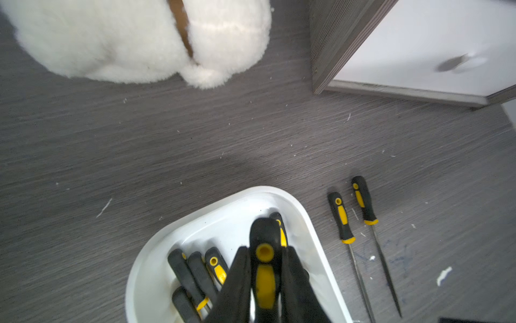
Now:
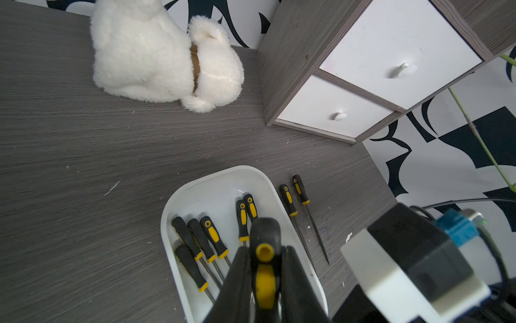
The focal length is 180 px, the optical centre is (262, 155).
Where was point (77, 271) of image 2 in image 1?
[73, 307]
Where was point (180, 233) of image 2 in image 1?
[177, 274]
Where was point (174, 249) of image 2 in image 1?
[172, 292]
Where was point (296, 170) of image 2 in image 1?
[360, 164]
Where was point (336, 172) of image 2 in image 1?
[435, 162]
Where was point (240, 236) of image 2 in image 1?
hidden
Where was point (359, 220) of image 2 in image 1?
[470, 246]
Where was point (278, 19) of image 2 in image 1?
out of view
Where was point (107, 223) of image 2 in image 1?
[100, 251]
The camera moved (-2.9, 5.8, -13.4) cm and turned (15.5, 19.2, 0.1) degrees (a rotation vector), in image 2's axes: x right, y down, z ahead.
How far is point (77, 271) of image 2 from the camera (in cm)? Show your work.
Match in image 1: (73, 307)
Lens distortion: small, but non-square pixels can throw off triangulation
Depth by eye ≈ 19.9 cm
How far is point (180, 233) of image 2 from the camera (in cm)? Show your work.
Match in image 1: (177, 274)
Lens distortion: small, but non-square pixels can throw off triangulation
Depth by eye ≈ 24.2 cm
